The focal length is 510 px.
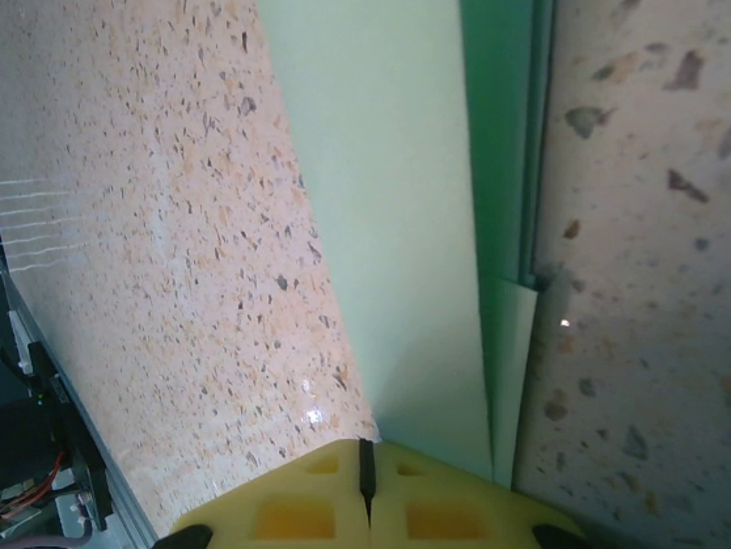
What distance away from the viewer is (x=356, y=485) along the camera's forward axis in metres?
0.071

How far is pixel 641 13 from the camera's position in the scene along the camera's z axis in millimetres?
48

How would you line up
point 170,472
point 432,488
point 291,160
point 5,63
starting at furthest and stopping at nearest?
point 5,63 → point 170,472 → point 291,160 → point 432,488

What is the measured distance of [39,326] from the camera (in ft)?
1.501

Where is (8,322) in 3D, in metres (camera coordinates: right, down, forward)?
(-0.447, 0.061, 0.634)

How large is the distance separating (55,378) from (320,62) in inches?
17.54

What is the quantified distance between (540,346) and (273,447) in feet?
0.292

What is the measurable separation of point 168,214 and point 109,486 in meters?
0.287

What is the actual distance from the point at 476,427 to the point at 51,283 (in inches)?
14.26

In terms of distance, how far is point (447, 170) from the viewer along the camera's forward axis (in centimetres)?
6.5

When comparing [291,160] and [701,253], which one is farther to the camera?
[291,160]

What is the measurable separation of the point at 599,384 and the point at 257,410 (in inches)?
3.77

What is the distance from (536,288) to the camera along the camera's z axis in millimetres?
63

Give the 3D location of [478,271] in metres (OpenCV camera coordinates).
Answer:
(0.015, 0.000, 0.066)

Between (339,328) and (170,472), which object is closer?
(339,328)

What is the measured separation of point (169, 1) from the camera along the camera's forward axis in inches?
4.76

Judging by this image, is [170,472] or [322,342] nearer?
[322,342]

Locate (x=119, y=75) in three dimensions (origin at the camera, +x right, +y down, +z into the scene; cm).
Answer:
(-7.6, -6.1, 15.8)

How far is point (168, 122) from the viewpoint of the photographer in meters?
0.137

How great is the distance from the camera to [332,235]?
86 mm

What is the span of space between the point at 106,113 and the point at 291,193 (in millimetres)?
115

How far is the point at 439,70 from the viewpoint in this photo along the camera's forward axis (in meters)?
0.062

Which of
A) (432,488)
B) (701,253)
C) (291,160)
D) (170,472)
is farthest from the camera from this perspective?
(170,472)
